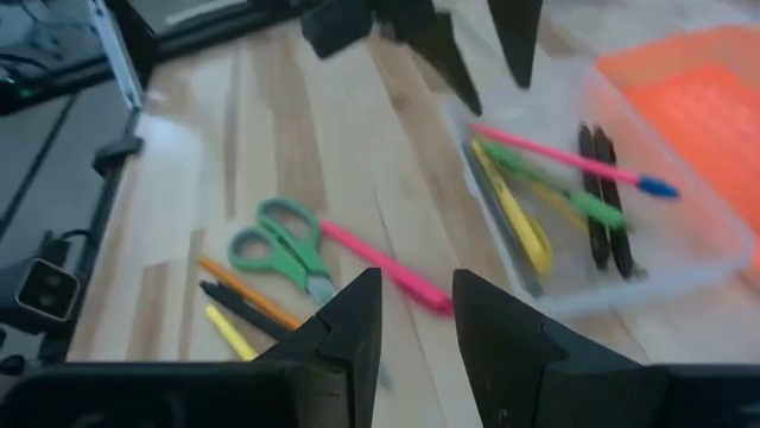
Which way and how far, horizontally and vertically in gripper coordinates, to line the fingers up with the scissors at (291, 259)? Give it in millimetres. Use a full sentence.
To center the scissors at (291, 259) on the tool axis, the gripper moves 82 mm to the left and 83 mm down.
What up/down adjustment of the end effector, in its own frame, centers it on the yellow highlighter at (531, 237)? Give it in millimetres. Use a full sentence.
In gripper coordinates, the vertical correction needed to align with the yellow highlighter at (531, 237) is 51 mm down.
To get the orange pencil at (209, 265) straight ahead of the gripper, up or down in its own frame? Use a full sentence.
For pointing at the orange pencil at (209, 265), the required vertical shift in the gripper's frame is down.
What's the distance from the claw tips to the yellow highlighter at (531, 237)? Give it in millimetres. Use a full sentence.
The yellow highlighter at (531, 237) is located 184 mm from the end effector's fingertips.
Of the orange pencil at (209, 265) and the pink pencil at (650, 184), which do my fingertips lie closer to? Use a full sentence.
The fingertips lie closer to one of the orange pencil at (209, 265) and the pink pencil at (650, 184): the pink pencil.
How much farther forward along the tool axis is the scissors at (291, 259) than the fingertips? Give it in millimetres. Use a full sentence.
Along where the gripper points, the separation between its tips and the scissors at (291, 259) is 180 mm.
